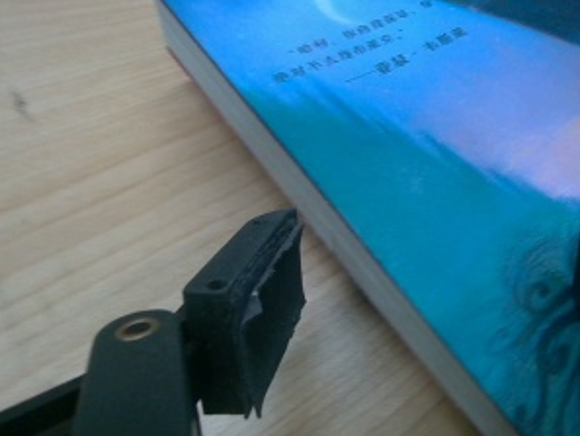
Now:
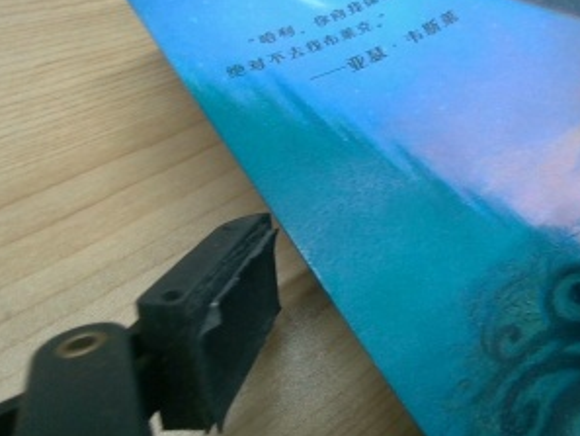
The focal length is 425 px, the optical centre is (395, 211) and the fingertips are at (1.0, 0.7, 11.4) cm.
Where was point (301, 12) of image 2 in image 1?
[331, 28]
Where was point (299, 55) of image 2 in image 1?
[334, 62]
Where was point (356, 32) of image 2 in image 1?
[380, 43]
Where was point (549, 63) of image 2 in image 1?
[547, 68]
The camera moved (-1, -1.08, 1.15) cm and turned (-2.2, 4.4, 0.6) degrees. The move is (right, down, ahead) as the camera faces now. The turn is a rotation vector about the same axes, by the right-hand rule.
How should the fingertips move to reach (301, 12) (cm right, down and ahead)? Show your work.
Match in image 1: (331, 28)
Lens distortion: small
Without the rotation = (331, 28) rotated by (2.2, -4.4, -0.6) degrees = (294, 6)
Parallax in x = 294 - 301 = -7 px, too small to triangulate
Depth ≈ 12.2 cm
Right of the camera = (x - centre x) * depth / focal length = (301 - 395) * 12.2 / 425 = -2.7 cm
Down from the camera = (y - centre y) * depth / focal length = (12 - 211) * 12.2 / 425 = -5.7 cm
From the fingertips = (right, down, depth) - fingertips = (-2.7, -5.7, 12.2) - (1.0, 0.7, 11.4) = (-3.7, -6.4, 0.8) cm
Between the fingers? no
